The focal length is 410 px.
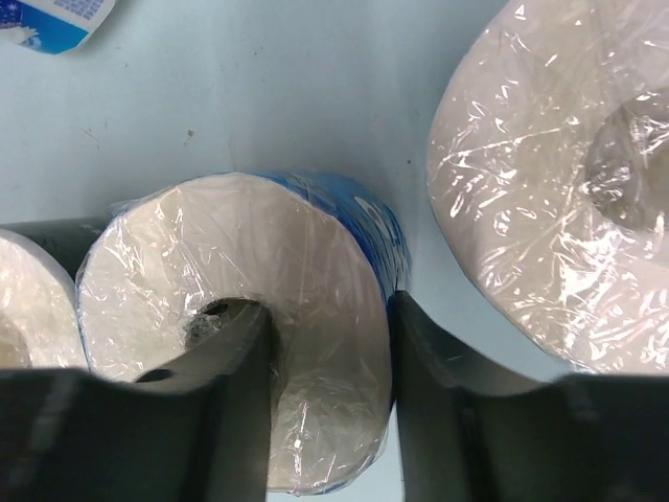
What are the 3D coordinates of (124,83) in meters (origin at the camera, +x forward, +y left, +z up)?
(0.238, 0.126, 0.100)

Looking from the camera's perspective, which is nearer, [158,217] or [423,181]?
[158,217]

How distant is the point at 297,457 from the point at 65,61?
0.266 m

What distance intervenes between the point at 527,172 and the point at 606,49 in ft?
0.105

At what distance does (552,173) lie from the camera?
0.101 meters

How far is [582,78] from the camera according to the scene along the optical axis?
9.6cm

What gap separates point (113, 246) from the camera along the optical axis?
0.423ft

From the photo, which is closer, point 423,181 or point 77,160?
point 423,181

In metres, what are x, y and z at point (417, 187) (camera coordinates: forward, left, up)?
(0.207, -0.040, 0.033)

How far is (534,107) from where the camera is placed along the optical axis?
0.327 feet

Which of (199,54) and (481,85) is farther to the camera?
(199,54)

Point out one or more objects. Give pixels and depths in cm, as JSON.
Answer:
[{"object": "blue roll", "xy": [188, 246], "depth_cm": 12.4}]

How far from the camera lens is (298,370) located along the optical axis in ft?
0.403

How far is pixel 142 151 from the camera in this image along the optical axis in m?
0.242

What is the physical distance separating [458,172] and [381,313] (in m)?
0.044

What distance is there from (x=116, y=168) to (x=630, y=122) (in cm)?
25.7

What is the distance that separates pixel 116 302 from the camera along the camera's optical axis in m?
0.131

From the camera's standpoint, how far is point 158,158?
24.0cm
